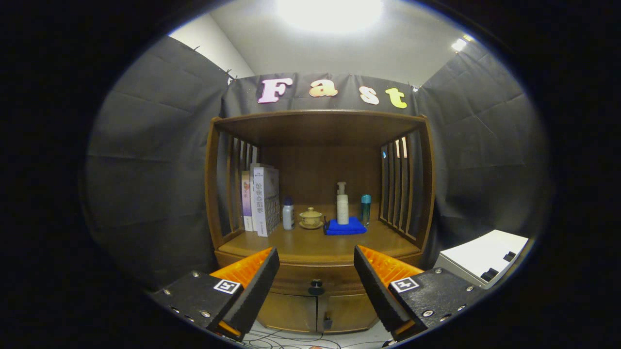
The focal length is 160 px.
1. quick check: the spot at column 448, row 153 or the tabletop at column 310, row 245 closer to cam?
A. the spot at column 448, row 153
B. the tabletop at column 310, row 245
B
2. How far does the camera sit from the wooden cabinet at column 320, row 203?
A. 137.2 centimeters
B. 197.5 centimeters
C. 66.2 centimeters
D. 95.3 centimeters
C
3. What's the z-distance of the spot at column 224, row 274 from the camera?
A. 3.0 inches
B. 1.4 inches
A
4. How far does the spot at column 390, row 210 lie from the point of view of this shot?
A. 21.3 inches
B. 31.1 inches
A
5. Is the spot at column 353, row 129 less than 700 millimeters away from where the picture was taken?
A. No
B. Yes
B
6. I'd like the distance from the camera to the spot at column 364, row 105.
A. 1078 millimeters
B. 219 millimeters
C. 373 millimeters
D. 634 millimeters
A
